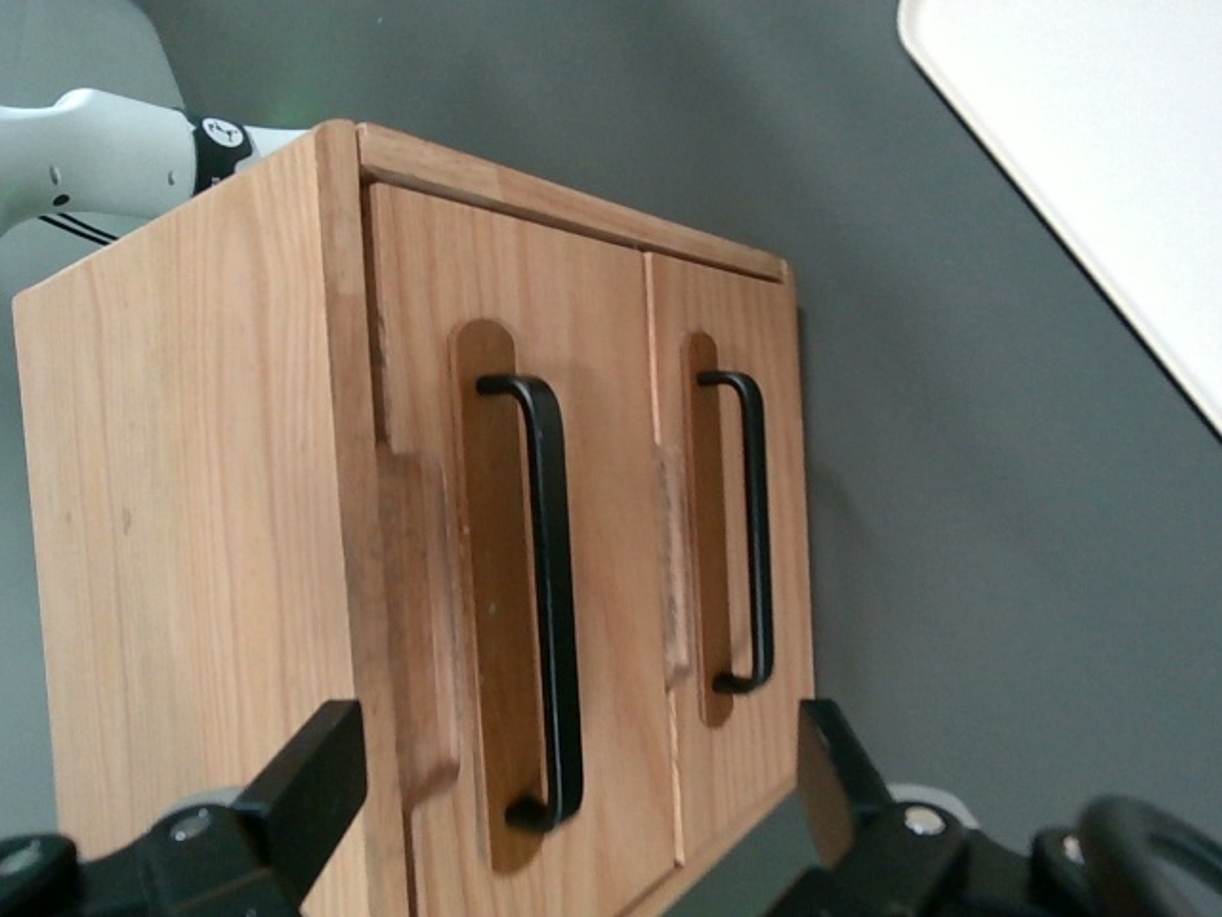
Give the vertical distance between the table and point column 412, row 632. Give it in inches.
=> Approx. 12.7 inches
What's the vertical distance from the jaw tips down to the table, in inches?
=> Approx. 14.0 inches
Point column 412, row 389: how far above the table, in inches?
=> Approx. 12.3 inches
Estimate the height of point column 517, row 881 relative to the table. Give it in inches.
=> Approx. 11.3 inches
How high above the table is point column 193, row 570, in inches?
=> Approx. 13.7 inches
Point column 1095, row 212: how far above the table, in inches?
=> Approx. 0.0 inches
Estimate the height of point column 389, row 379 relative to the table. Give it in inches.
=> Approx. 12.7 inches
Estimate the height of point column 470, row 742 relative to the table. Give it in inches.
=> Approx. 11.9 inches
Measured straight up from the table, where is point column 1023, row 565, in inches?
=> Approx. 0.0 inches
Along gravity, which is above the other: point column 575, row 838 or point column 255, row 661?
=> Point column 255, row 661
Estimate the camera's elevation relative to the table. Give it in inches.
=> Approx. 18.3 inches
